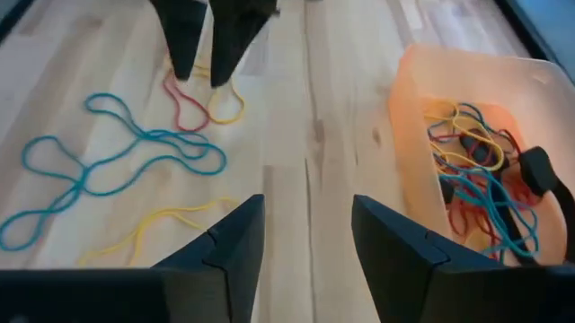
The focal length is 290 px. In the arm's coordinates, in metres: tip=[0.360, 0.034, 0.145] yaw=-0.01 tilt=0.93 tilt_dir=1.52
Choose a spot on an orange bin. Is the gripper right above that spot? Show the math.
Orange bin: at (519, 90)
Where the gripper would land: (288, 285)
Error right in the image ≈ 0.286 m
Error up in the image ≈ 0.224 m
Image right, in the arm's axes = (cos(yaw), sin(yaw)) = (cos(-0.01), sin(-0.01)) = (1.000, -0.010)
Image up, in the arm's axes = (-sin(yaw), cos(yaw)) = (0.010, 1.000)
Move = error right * image right + error up * image up = 0.286 * (1.000, -0.010) + 0.224 * (0.010, 1.000) = (0.288, 0.221) m
Goal = tip + move = (0.360, 0.034) + (0.288, 0.221) = (0.648, 0.255) m
Length of the move = sqrt(0.288^2 + 0.221^2) = 0.363 m
Lined up (within 0.02 m)? 0.363 >= 0.02, so no
